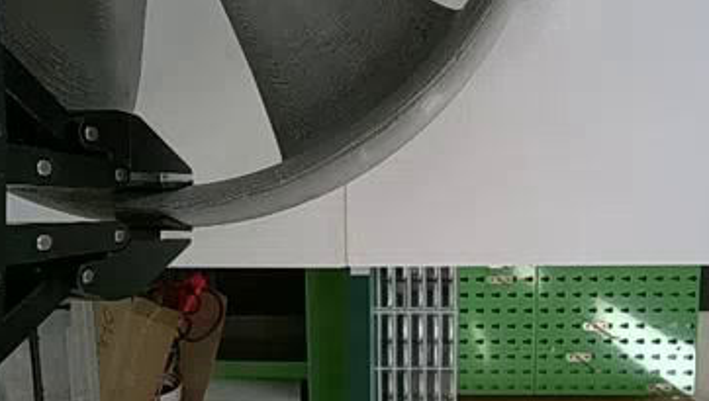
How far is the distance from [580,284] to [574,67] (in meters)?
1.056

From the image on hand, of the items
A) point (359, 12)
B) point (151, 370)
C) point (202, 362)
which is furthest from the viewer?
point (202, 362)

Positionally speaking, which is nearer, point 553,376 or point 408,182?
point 408,182

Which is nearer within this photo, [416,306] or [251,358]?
[416,306]

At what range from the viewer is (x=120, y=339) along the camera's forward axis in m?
0.782

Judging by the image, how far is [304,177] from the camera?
136 millimetres

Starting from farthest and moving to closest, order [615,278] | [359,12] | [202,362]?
[615,278]
[202,362]
[359,12]

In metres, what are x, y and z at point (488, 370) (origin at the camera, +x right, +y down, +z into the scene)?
(0.418, 0.532, 1.300)

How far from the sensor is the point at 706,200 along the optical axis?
1.363 ft

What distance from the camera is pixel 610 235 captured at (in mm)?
422

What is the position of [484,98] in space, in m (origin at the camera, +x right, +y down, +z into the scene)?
(0.130, -0.102, 0.421)

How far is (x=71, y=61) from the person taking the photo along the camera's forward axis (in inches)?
6.40

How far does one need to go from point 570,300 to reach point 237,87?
4.024 ft

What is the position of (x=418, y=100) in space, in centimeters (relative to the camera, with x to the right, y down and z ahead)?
(2.0, -3.1, 13.3)

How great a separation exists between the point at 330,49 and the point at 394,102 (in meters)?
0.040

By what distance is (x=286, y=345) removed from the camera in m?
1.335

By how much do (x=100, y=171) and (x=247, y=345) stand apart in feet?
4.408

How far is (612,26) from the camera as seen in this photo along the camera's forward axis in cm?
41.1

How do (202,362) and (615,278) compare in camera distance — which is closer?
(202,362)

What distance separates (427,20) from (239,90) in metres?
0.314

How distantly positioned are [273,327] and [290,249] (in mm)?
992

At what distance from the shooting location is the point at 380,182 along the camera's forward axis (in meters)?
0.431

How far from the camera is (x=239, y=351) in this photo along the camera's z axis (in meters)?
1.344
